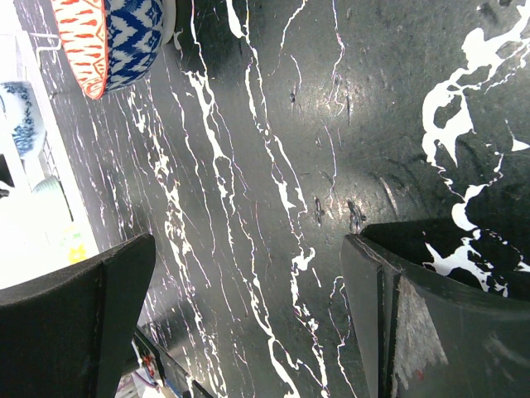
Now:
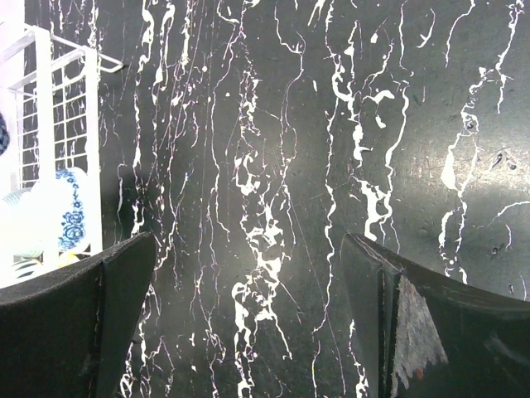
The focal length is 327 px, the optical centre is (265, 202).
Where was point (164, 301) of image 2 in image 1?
hidden
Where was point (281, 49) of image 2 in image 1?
out of view
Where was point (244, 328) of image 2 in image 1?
[181, 265]
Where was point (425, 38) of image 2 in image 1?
out of view
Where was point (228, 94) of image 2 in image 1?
hidden
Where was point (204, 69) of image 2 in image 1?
hidden
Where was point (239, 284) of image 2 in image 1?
[166, 223]
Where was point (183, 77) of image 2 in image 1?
hidden
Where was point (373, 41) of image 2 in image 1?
out of view
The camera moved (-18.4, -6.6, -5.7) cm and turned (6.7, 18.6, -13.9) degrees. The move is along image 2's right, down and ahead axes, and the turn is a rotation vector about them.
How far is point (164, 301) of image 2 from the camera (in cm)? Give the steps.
Match in image 1: hidden, so can't triangulate
Depth ~ 41.1 cm
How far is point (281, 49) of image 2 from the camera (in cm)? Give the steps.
Match in image 1: out of view, so can't triangulate
Depth ~ 30.8 cm
